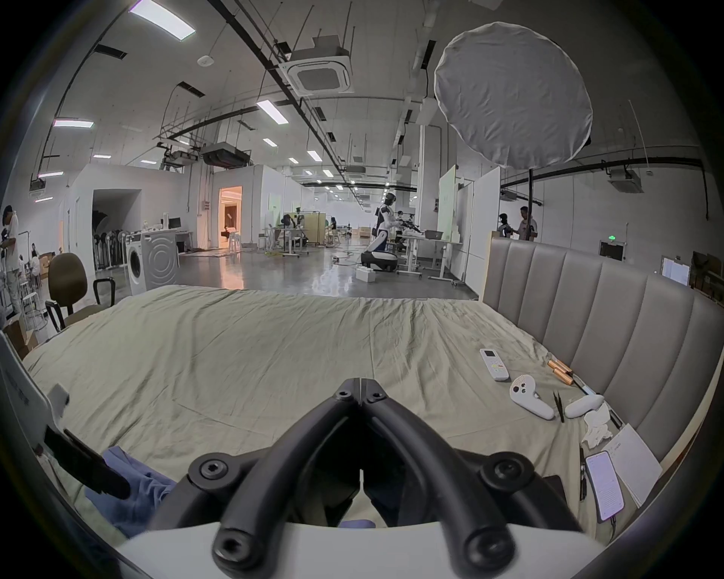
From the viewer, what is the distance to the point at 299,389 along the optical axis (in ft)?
1.330

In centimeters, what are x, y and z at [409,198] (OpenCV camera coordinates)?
(155.8, -306.2, 660.4)

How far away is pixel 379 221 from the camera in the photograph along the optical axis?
12.920ft

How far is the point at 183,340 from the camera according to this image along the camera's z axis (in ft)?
1.595

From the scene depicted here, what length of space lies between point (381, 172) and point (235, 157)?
503.9 cm

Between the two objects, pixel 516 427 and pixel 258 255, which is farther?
pixel 258 255

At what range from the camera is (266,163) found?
644.5cm

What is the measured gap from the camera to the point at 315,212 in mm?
6661

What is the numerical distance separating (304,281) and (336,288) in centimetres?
66.3

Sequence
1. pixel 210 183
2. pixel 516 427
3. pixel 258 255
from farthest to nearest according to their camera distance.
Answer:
pixel 210 183, pixel 258 255, pixel 516 427

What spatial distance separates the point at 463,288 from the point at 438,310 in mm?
2668

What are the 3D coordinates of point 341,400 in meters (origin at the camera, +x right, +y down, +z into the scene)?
(-0.009, 0.048, 0.085)

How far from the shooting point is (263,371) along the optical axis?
17.42 inches

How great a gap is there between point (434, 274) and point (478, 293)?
1.468 meters

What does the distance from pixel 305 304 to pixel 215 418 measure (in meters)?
0.623

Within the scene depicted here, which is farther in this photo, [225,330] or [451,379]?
[225,330]

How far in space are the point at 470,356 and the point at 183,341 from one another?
853mm

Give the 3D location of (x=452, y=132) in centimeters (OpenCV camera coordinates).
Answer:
(260.9, -459.0, 475.3)

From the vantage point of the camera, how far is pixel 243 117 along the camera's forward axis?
463.3 cm

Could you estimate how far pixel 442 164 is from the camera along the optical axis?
16.589ft

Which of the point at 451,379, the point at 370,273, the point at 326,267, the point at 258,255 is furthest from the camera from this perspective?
the point at 258,255

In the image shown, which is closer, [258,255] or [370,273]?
[370,273]

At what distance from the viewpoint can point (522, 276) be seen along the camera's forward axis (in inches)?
27.27
